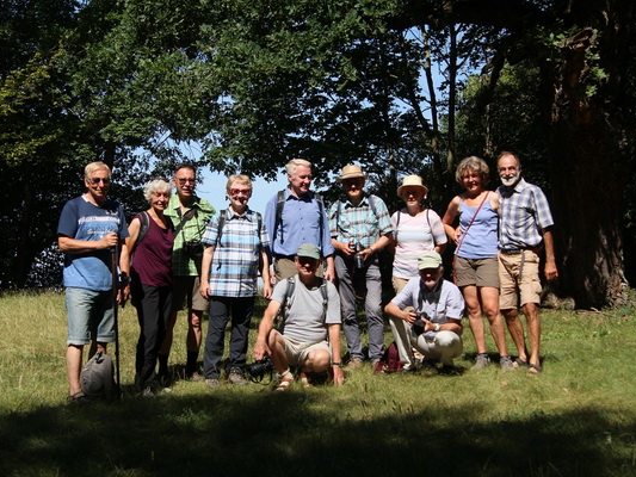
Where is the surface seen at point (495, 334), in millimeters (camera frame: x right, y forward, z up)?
(1707, 7296, -922)

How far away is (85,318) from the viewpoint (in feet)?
19.7

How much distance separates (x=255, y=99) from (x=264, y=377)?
6.65 meters

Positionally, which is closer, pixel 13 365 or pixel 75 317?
pixel 75 317

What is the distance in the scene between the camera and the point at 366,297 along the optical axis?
7.81 m

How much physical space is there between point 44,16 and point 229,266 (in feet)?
68.2

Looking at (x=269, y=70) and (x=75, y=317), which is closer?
(x=75, y=317)

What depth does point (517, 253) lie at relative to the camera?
7.20 metres

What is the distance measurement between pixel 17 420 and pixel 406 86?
12.7 meters

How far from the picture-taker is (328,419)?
5.37 m

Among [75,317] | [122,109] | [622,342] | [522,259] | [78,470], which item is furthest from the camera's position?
[122,109]

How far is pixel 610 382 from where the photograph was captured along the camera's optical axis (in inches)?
255

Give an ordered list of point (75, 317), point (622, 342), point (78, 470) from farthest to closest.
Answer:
1. point (622, 342)
2. point (75, 317)
3. point (78, 470)

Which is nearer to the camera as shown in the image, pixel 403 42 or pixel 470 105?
pixel 403 42

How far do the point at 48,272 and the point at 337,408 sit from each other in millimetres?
26726

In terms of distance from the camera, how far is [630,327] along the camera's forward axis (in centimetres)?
1069

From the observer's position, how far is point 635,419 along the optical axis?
514cm

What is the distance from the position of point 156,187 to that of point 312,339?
1920mm

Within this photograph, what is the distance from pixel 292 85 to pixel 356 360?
6.60m

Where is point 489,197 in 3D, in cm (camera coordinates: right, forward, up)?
(167, 739, 40)

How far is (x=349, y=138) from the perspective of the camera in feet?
45.9

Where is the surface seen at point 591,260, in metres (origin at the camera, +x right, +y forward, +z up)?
(4.77, 13.28, -0.39)

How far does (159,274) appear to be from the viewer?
666 centimetres
